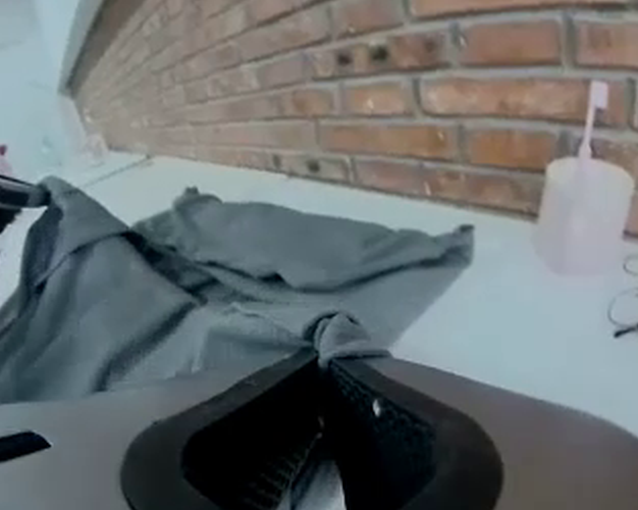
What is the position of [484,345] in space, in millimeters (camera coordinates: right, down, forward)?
(128, 74, 226)

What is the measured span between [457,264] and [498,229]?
92 millimetres

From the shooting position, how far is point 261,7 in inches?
16.37

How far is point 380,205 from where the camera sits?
1.452 feet

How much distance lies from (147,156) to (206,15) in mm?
886

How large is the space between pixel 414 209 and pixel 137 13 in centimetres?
103.7

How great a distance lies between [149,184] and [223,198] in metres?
0.361

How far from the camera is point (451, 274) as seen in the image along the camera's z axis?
0.291 metres

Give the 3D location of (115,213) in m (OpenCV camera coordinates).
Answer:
(-0.487, -0.086, 0.654)

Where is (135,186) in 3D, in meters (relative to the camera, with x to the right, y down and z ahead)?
(-0.541, -0.187, 0.811)

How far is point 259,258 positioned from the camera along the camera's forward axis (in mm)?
325

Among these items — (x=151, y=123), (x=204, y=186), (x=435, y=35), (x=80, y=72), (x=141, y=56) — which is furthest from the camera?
(x=80, y=72)

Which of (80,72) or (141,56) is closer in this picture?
(141,56)

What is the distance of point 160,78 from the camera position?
31.66 inches

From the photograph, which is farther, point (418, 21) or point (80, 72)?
point (80, 72)

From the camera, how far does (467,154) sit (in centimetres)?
34.3

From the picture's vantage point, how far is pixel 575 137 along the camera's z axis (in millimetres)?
247

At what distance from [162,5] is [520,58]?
86.4cm

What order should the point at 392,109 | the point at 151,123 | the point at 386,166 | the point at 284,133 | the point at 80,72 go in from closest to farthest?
the point at 392,109 < the point at 386,166 < the point at 284,133 < the point at 151,123 < the point at 80,72

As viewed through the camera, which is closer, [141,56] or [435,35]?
[435,35]

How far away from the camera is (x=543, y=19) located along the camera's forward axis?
8.01 inches

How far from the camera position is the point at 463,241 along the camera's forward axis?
301 mm

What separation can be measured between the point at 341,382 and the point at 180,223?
392 mm
